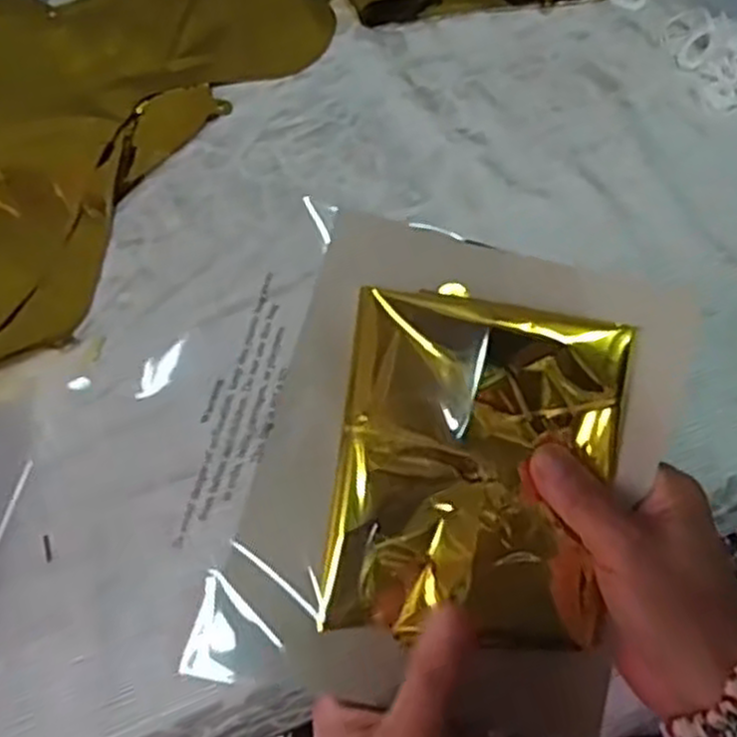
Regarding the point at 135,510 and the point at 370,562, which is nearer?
the point at 370,562

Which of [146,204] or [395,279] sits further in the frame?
[146,204]

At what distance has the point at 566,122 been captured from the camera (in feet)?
1.702

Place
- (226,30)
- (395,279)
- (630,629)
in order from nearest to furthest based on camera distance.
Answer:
1. (630,629)
2. (395,279)
3. (226,30)

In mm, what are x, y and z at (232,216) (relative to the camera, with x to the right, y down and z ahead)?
(-90, -103, 534)

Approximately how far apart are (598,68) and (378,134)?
16.9cm

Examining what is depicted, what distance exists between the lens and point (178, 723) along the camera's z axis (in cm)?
37.3

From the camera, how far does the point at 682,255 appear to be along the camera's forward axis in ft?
1.454

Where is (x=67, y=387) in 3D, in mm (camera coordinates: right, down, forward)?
(-171, 9, 481)

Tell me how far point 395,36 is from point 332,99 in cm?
7.8

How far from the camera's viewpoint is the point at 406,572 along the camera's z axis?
1.074 ft

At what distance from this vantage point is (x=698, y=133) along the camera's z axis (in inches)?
19.25

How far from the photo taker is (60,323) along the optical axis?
0.503 m

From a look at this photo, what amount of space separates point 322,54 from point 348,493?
0.394m

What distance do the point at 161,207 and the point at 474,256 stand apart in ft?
0.908

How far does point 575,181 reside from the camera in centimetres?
49.1

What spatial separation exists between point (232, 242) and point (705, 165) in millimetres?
313

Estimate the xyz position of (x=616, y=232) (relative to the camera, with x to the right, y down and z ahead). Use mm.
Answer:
(152, -83, 461)

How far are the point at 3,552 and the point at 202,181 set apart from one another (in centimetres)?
26.1

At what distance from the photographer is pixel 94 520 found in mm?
426

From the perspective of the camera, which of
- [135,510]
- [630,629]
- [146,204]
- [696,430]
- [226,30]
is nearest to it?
[630,629]

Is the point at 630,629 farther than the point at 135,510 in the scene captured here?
No

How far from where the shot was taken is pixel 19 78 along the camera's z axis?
624 mm
